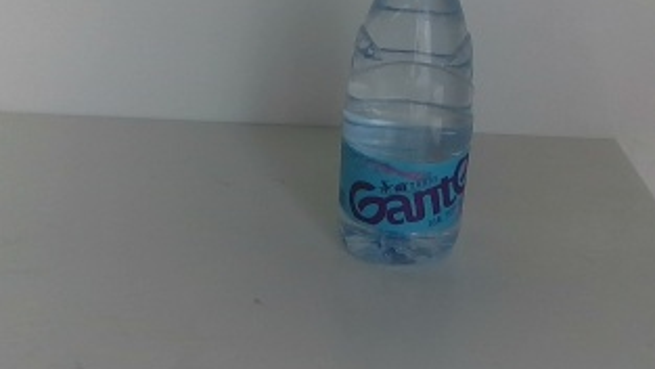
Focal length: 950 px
[request] 70 centimetres — is the spot at pixel 626,361 closer than that to the camera? Answer in JSON.
[reply] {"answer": true}
[request] 50 centimetres — is the spot at pixel 599,124 closer than that to the camera? Answer in JSON.
[reply] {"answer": false}
[request] 30 centimetres — is the spot at pixel 298,363 closer than that to the camera? Answer in JSON.
[reply] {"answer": false}
